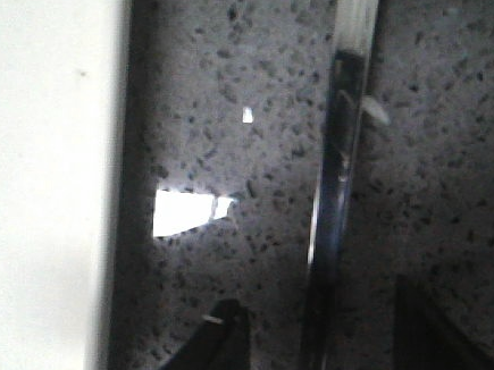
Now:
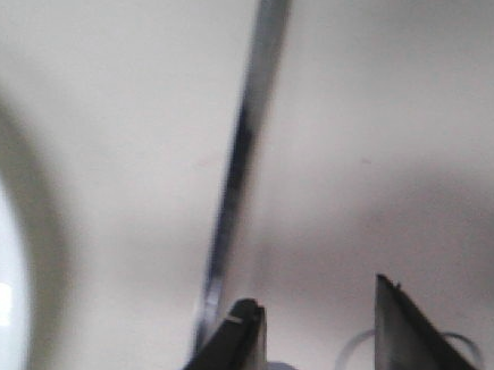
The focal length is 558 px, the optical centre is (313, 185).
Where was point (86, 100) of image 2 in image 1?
out of view
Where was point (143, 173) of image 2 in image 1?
out of view
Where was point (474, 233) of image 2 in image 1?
out of view
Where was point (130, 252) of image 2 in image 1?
out of view
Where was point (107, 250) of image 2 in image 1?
out of view
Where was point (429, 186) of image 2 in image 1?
out of view
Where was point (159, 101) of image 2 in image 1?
out of view
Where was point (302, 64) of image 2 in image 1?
out of view
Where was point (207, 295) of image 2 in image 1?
out of view
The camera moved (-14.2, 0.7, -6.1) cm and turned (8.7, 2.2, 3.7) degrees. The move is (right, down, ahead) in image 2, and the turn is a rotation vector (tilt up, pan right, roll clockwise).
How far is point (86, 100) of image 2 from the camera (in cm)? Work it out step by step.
Match in image 1: out of view, so can't triangulate
Depth by eye: about 18.0 cm
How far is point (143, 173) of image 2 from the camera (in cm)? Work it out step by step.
Match in image 1: out of view, so can't triangulate
Depth by eye: about 18.1 cm
